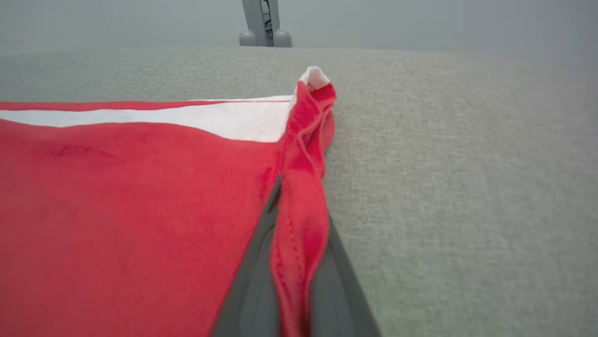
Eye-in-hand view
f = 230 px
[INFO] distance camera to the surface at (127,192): 126 mm
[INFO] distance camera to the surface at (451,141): 144 mm
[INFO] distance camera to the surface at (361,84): 182 mm
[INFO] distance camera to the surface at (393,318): 91 mm
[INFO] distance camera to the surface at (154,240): 107 mm
